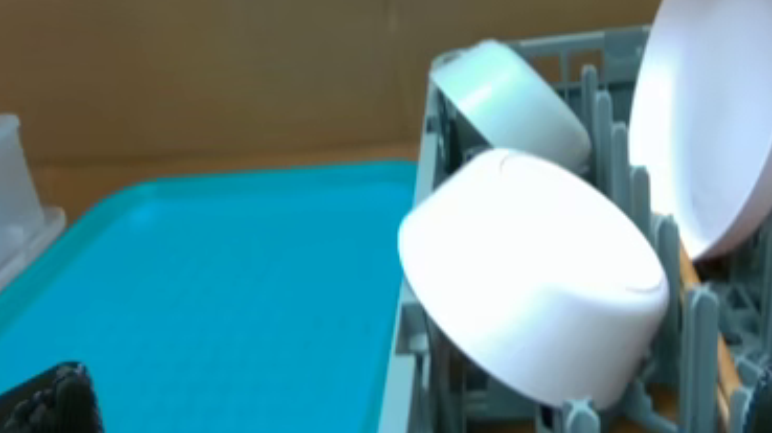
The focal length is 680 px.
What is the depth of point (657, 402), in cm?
31.9
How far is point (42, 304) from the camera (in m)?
0.482
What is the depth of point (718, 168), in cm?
35.5
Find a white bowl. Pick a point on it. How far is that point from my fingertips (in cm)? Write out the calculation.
Where the fingertips would meet: at (416, 403), depth ≈ 9.5 cm
White bowl: at (530, 260), depth ≈ 24.4 cm
Ahead = object depth - fingertip depth = 24.4 - 9.5 = 14.9 cm
Right of the fingertips ≈ 4.1 cm
Down from the fingertips ≈ 0.3 cm
Distance = √(ahead² + right² + down²) = √(14.9² + 4.1² + 0.3²) = 15.5 cm
